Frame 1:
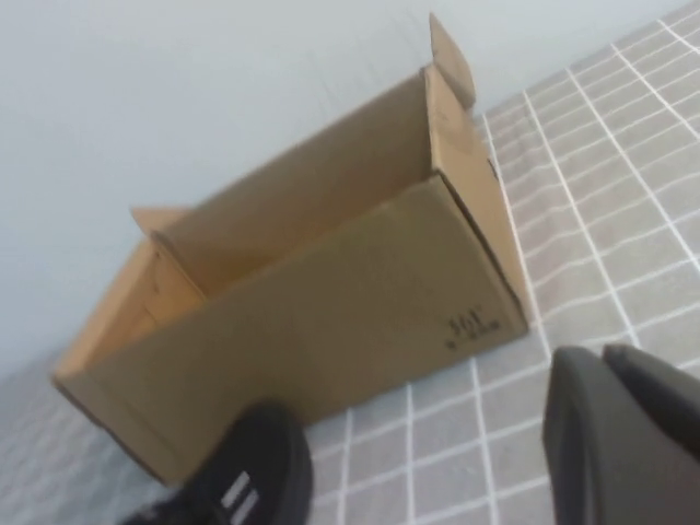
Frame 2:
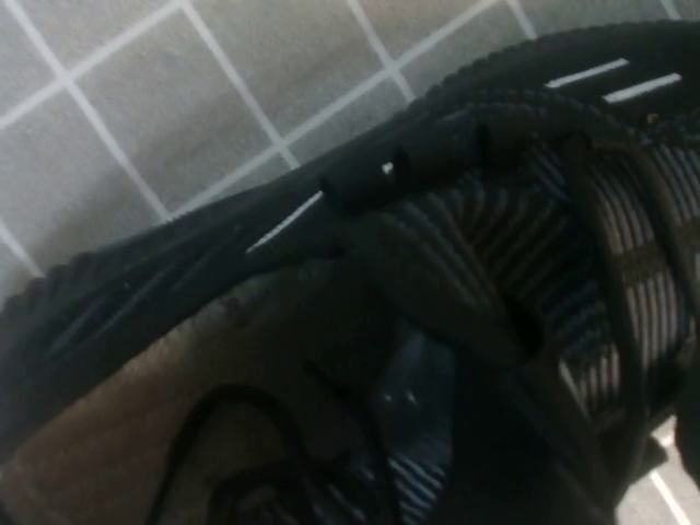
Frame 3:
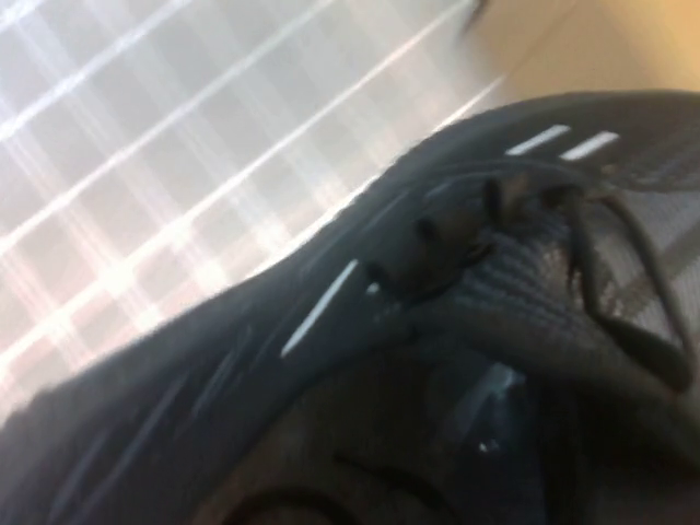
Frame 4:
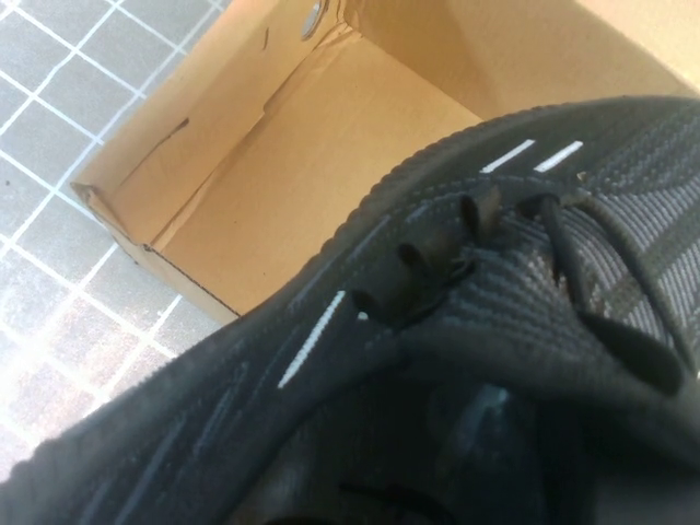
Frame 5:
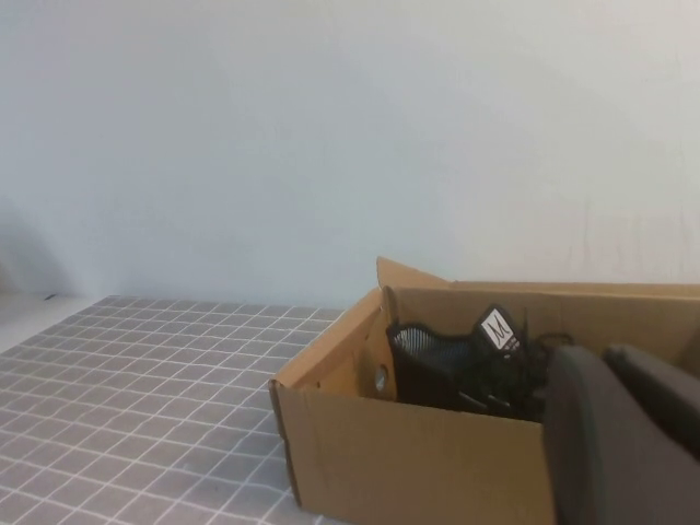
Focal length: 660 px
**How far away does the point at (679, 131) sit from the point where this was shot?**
68.6 cm

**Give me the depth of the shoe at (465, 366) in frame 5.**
58.2 cm

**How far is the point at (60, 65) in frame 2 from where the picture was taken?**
19.1 cm

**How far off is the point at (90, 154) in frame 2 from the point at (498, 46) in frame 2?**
12.6 cm

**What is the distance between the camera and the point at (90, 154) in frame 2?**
19.4 cm

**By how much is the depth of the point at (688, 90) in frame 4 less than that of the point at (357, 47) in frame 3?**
9.7 cm

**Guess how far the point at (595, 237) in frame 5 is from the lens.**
76.3 cm

